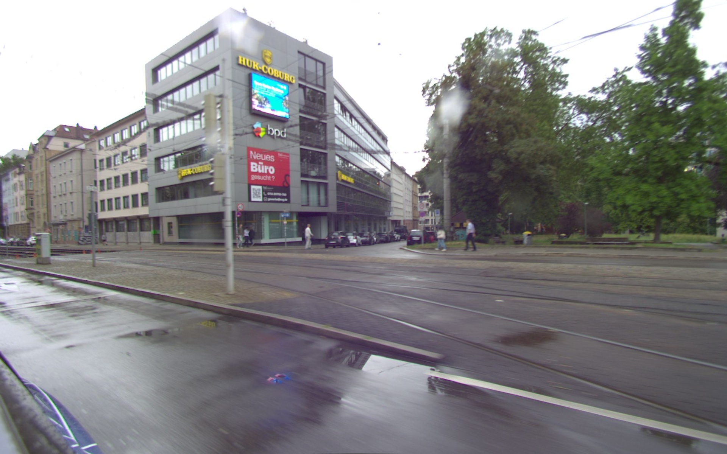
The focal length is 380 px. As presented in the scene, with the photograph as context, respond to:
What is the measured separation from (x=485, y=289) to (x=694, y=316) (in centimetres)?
407

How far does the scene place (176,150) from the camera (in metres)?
36.5

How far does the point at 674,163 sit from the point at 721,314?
18008mm

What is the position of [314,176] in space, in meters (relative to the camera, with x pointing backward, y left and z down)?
(-38.25, 4.43, -4.83)

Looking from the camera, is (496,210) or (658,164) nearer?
(658,164)

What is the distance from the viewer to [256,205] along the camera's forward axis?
32.0 m

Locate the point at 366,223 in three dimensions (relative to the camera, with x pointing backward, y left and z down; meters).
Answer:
(-59.33, -1.40, -0.35)

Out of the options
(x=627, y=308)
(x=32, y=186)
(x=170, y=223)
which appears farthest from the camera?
(x=32, y=186)

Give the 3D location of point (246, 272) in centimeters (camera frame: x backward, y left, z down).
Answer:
(-1492, 440, 178)

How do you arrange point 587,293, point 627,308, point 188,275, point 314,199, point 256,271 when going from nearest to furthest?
point 627,308
point 587,293
point 188,275
point 256,271
point 314,199

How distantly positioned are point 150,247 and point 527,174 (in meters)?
43.4

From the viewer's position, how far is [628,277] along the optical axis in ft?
37.7

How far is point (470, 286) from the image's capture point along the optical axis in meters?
10.1

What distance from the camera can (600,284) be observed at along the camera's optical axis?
34.6ft

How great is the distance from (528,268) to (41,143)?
87943mm

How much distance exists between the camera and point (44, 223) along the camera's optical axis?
71.2 metres

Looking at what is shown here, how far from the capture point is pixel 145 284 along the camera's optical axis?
1175 centimetres

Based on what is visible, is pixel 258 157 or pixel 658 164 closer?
pixel 658 164

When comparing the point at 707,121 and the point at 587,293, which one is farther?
the point at 707,121

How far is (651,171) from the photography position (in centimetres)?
2056

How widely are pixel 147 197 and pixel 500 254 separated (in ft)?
145

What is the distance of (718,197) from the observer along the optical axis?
19.6 meters

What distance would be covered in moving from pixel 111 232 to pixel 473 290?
62.7m
